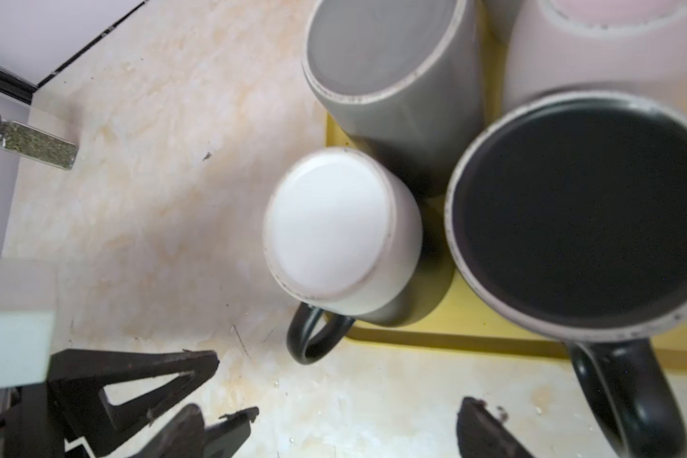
If the goal is clearance from the gray mug at 391,46, is the correct sideways move for the gripper right or left?
[a] left [b] right
[a]
Would a leftward move of the gripper carry it toward the black mug at 598,207?
[a] No [b] Yes
[a]
Which way, up or down in the image, would the black mug at 598,207 have to slide to end up at the gray mug at 391,46?
[a] up [b] down
[a]
